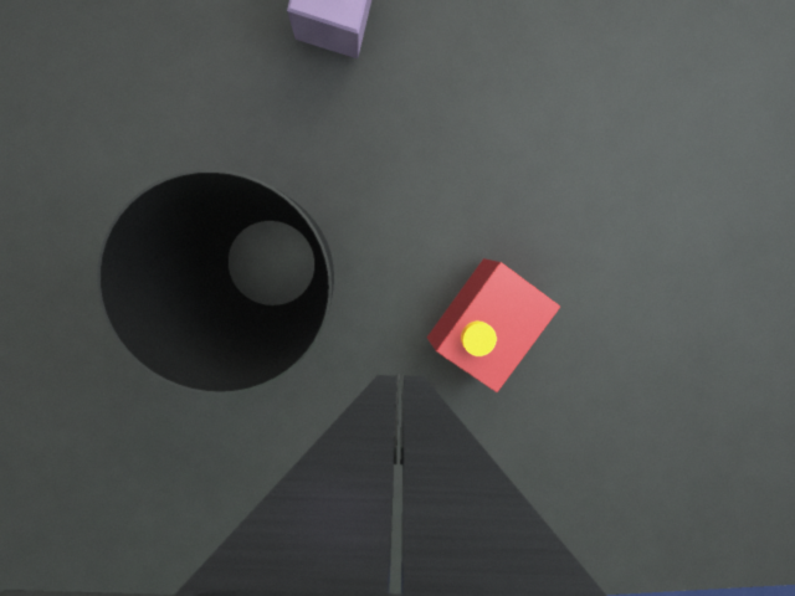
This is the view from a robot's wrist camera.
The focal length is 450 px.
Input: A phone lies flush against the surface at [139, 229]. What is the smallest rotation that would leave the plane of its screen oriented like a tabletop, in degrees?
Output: 89
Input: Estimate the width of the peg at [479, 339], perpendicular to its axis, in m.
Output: 0.021
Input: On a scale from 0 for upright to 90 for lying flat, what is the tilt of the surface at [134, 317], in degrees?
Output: 1
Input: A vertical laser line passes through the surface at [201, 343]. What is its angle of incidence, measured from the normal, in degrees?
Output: 86
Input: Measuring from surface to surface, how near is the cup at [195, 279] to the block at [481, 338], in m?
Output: 0.079
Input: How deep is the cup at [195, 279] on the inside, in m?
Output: 0.124
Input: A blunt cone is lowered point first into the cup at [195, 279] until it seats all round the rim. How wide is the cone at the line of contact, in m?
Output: 0.090
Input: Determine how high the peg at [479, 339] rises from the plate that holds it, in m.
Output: 0.007
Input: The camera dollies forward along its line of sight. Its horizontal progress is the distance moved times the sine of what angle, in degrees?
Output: 10
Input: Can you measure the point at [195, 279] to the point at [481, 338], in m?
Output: 0.177
